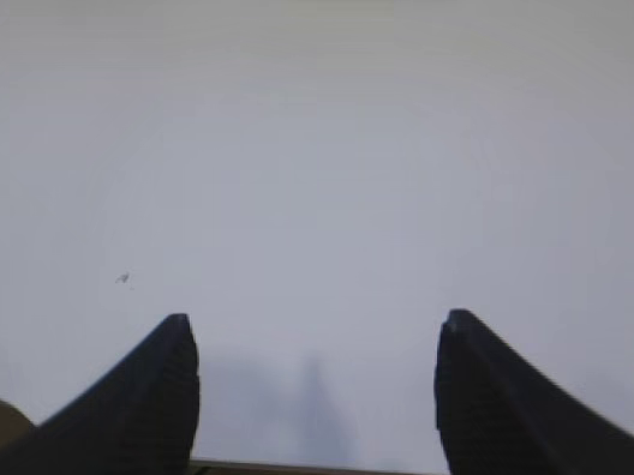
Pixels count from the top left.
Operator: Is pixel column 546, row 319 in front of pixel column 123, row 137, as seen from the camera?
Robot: Yes
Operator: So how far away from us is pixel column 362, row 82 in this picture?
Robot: 439 mm
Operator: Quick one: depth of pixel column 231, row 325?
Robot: 341 mm
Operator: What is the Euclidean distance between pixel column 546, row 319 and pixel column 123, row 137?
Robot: 298 mm
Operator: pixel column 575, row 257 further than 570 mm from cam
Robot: No
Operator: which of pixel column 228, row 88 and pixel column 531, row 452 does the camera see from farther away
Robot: Pixel column 228, row 88
